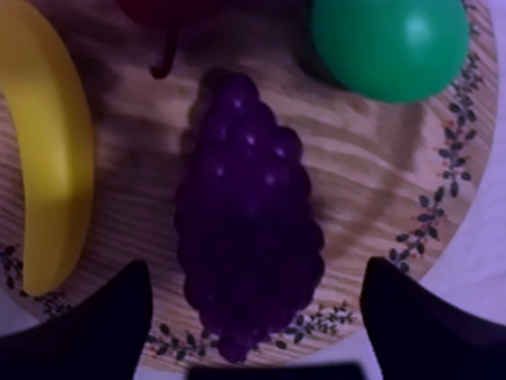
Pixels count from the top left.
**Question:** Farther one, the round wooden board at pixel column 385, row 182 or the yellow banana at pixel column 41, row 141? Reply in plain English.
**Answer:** The round wooden board.

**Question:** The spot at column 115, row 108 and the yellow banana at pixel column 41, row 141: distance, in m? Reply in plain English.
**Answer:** It's about 0.046 m.

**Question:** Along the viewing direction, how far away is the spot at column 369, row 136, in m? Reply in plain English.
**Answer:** 0.198 m, roughly.

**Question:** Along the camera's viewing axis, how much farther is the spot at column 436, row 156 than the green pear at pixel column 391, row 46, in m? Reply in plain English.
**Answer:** Depth difference is 0.069 m.

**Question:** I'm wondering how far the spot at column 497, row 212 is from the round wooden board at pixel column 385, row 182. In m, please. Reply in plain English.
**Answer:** Looks like 0.098 m.

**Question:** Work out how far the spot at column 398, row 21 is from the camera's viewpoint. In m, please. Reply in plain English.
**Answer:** 0.125 m, roughly.

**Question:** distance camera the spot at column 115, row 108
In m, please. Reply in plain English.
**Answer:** Somewhere near 0.180 m.

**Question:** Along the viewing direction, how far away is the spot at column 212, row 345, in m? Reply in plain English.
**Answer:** Around 0.216 m.

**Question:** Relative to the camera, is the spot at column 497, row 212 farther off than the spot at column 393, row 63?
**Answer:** yes

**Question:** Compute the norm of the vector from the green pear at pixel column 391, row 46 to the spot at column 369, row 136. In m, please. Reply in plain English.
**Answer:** Straight line: 0.073 m.

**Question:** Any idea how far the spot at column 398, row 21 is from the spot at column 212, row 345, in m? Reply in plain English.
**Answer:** Around 0.192 m, point to point.

